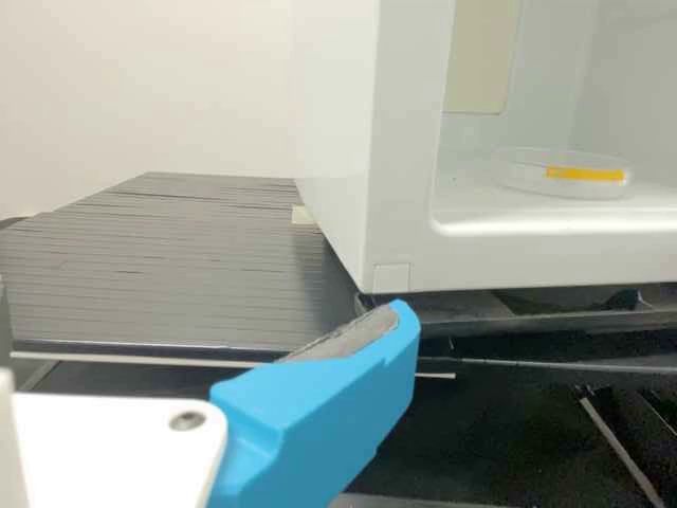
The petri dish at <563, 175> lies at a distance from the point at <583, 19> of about 0.269 m.
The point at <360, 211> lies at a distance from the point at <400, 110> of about 0.052 m.
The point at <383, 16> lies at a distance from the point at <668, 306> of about 0.217 m.
